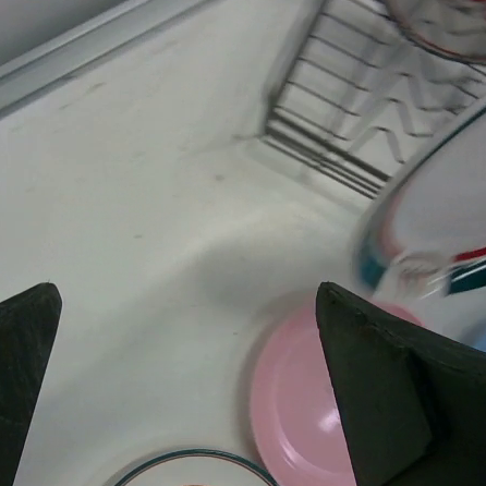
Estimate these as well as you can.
The raised rail near 24,86 — left of the gripper or not?

Yes.

How far does the camera sit from the raised rail near 24,86? No need to be exact.

I'd estimate 407 mm.

